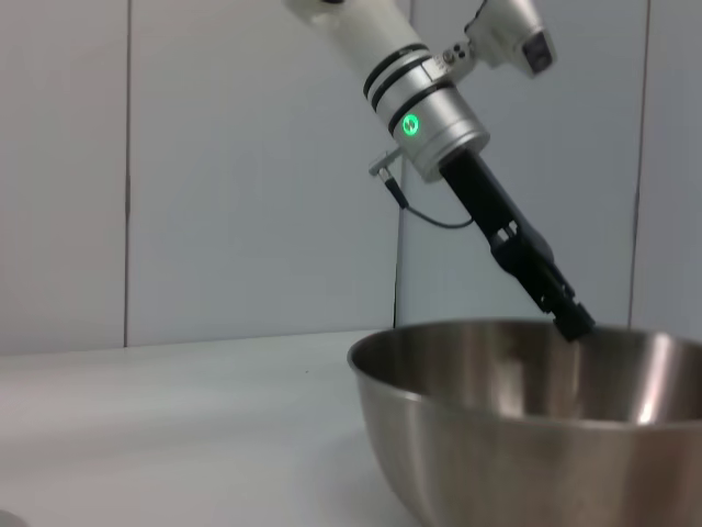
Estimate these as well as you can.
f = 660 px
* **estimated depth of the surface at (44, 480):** 18 in
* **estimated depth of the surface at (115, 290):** 33 in
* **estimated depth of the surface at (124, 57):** 31 in
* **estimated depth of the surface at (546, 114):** 32 in
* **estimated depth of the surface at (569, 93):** 31 in
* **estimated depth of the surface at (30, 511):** 16 in
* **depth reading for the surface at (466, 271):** 36 in
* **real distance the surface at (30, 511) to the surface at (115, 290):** 18 in
